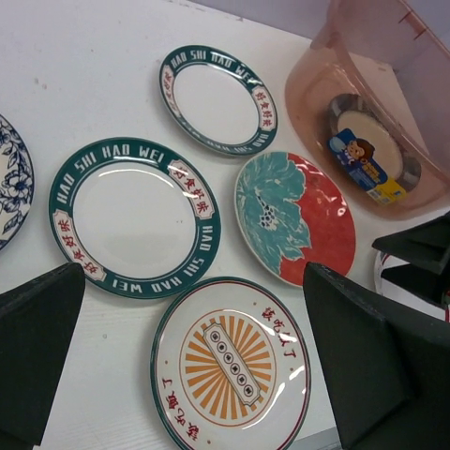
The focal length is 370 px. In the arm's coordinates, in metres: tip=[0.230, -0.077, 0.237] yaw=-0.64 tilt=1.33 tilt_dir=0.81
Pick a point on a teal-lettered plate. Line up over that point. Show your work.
Teal-lettered plate: pixel (134, 211)
Where the gripper would land: (89, 341)
Offset right in the picture ≈ 0.032 m
Offset up in the picture ≈ 0.147 m
Picture right, in the arm's axes = (cos(yaw), sin(yaw)) = (cos(-0.64), sin(-0.64)) = (0.802, -0.597)
Picture up, in the arm's axes = (-sin(yaw), cos(yaw)) = (0.597, 0.802)
Move = offset right · picture right + offset up · picture up = 0.032 · (0.802, -0.597) + 0.147 · (0.597, 0.802) = (0.113, 0.099) m
Goal = tip + move = (0.230, -0.077) + (0.113, 0.099) = (0.343, 0.022) m
Distance to move = √(0.113² + 0.099²) = 0.150 m
Lined up before moving (within 0.02 m)? 0.150 ≥ 0.02, so no
